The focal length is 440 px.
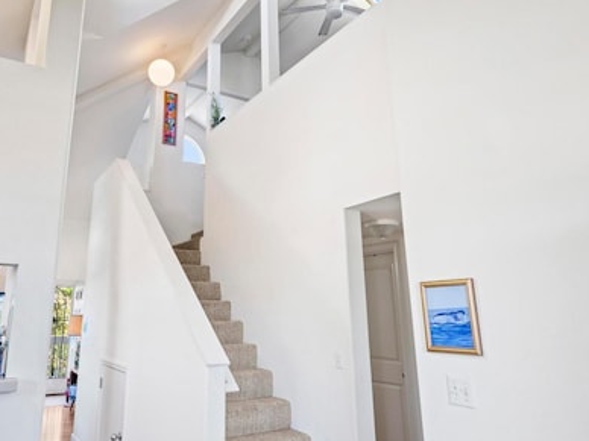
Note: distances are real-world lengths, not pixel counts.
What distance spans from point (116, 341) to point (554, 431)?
10.1 ft

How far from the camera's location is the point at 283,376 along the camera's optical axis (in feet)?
11.5

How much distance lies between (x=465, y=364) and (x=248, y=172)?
8.98ft

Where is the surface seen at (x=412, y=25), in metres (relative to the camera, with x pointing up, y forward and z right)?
(1.04, 2.39, 0.60)

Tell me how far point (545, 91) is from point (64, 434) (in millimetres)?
5784

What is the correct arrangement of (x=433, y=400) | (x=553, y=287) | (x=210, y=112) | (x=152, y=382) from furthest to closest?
1. (x=210, y=112)
2. (x=152, y=382)
3. (x=433, y=400)
4. (x=553, y=287)

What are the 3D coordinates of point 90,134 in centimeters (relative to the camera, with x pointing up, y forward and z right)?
(140, 673, -331)

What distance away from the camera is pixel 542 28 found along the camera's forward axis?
73.8 inches

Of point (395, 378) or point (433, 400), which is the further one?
point (395, 378)

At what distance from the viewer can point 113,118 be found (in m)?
6.82

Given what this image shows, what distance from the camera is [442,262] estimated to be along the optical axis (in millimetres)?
2158

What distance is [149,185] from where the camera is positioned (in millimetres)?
5806

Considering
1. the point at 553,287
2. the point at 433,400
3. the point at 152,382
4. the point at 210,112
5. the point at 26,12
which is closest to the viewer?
the point at 553,287

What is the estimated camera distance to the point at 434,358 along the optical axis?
2.17m

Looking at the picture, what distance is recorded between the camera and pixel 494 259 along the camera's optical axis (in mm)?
1972

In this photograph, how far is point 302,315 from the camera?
336 cm

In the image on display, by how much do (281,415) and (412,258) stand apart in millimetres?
1751

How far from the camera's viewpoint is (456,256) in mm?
2107

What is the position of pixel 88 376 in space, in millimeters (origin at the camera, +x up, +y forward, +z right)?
(-1545, 4243, -2054)

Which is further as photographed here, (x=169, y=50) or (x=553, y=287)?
(x=169, y=50)

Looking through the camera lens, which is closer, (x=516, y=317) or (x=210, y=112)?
(x=516, y=317)

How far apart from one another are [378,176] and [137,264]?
191 centimetres

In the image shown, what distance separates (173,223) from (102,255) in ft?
5.27
